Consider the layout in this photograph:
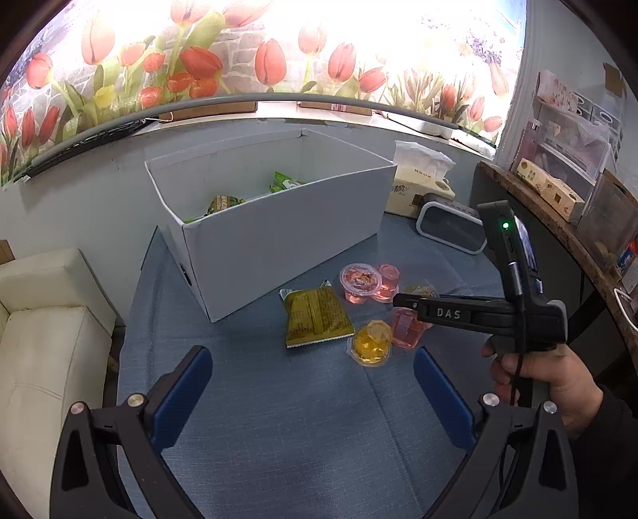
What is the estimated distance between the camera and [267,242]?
224 millimetres

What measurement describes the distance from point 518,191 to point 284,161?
624 millimetres

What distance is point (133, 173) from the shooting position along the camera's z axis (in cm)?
40.7

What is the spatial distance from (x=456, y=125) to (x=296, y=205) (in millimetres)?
647

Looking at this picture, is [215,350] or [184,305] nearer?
[215,350]

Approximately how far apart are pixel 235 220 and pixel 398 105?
1.731 feet

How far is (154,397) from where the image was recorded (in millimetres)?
65

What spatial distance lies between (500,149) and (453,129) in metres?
0.195

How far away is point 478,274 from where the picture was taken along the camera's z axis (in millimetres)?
352

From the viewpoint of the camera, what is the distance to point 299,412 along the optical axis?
0.188 m

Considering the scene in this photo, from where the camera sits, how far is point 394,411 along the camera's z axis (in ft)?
0.637

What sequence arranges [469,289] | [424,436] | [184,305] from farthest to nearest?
[469,289] > [184,305] > [424,436]

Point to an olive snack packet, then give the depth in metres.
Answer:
(317, 315), 0.238 metres

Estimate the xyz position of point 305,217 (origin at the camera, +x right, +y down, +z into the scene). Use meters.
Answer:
(-0.010, -0.058, 0.240)

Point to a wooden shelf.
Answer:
(558,223)

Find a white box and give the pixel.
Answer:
[279, 239]

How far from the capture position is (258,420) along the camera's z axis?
0.583 ft

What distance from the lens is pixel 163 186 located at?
287mm

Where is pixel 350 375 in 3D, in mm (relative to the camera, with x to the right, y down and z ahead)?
(33, 94, 217)

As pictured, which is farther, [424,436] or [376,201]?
[376,201]

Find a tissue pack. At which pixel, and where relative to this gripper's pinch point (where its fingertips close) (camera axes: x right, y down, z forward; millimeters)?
[418,179], offset (189, -210, 264)

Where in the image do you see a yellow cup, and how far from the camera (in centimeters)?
(373, 341), 22.3 centimeters

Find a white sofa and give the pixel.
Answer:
[40, 319]
